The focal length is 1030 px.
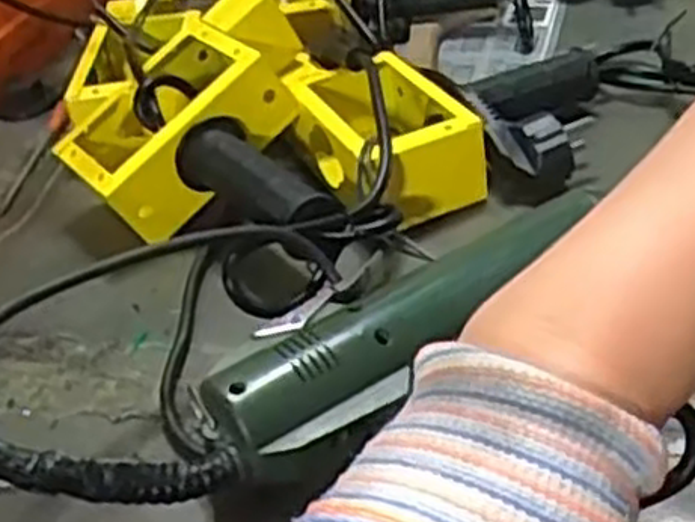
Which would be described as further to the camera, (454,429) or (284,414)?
(284,414)

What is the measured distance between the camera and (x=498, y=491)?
0.17m

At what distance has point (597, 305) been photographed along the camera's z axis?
0.20 metres

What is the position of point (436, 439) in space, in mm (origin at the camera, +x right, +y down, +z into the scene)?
(16, 32, 184)

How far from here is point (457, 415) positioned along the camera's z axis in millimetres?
186

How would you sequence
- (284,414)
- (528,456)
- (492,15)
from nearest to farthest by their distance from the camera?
(528,456) < (284,414) < (492,15)

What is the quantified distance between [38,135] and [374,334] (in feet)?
1.04

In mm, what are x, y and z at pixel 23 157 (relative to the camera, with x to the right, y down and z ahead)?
(-180, -58, 585)

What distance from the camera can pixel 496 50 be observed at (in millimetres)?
611

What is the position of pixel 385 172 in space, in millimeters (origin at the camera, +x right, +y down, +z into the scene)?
(17, -39, 453)

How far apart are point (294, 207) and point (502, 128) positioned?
0.386 ft

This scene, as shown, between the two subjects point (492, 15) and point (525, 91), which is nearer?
point (525, 91)

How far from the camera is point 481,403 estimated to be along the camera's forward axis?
18.5 centimetres

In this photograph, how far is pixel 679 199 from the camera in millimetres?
216

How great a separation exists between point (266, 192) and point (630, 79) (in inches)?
8.88

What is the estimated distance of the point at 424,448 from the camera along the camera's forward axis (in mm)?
184

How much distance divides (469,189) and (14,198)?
24.2cm

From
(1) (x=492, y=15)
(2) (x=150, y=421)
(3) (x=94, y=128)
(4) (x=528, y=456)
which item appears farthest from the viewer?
(1) (x=492, y=15)

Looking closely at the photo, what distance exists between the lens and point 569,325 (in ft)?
0.64

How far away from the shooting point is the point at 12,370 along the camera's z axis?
1.441 feet

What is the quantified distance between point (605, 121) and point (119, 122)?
25.4 centimetres

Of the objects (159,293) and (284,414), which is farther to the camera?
(159,293)
